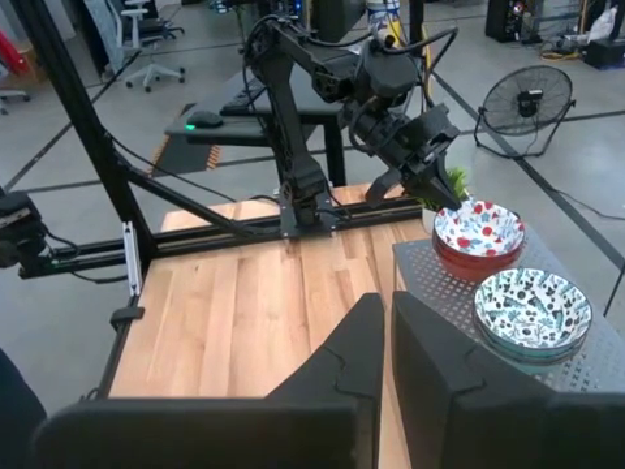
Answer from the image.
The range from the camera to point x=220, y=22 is 5.535 m.
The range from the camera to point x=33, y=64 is 4.702 m.
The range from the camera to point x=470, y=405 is 0.055 m.
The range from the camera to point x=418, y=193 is 0.581 m.
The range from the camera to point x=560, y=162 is 2.639 m.
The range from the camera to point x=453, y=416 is 0.059 m.
